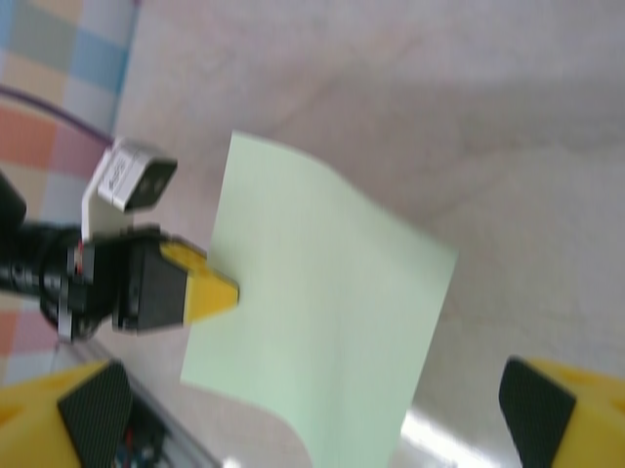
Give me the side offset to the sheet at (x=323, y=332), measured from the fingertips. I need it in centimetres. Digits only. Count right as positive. 0.7
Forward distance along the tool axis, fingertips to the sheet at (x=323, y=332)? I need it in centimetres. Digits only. 12.4
